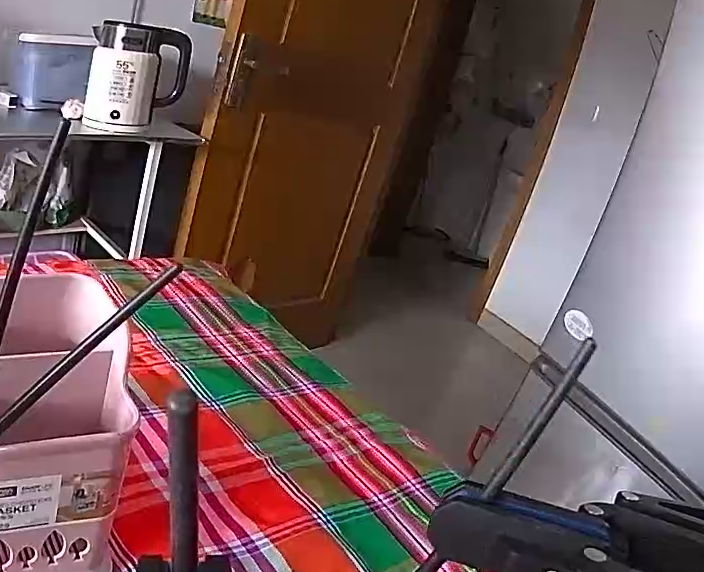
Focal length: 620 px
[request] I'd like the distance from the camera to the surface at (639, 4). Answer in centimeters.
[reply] 242.7 centimeters
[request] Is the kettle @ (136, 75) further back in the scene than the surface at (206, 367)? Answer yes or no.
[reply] yes
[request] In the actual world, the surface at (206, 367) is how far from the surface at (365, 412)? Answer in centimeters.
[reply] 14.4 centimeters
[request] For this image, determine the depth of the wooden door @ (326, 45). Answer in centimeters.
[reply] 153.3 centimeters
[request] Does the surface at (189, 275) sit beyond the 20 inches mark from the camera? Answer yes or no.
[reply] yes
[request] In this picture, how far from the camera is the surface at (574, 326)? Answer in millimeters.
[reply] 1047 millimeters
